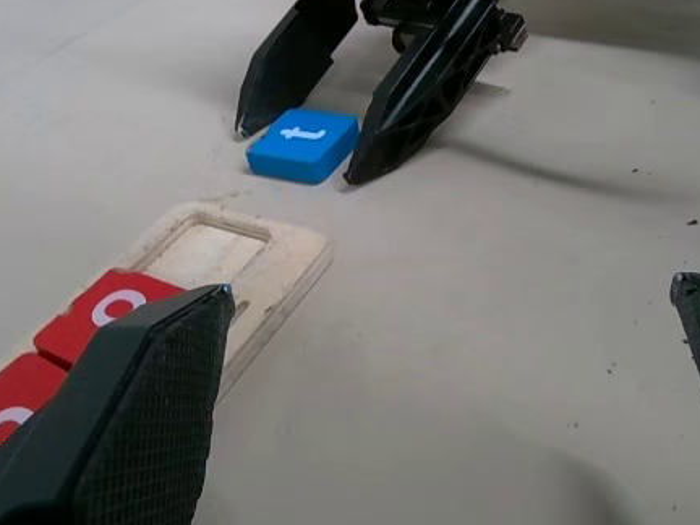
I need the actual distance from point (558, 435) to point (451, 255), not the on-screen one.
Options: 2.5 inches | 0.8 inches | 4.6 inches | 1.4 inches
2.5 inches

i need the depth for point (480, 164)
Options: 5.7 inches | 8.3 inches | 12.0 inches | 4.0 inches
8.3 inches

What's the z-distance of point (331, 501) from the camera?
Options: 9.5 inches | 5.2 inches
5.2 inches

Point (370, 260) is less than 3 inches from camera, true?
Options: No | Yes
No

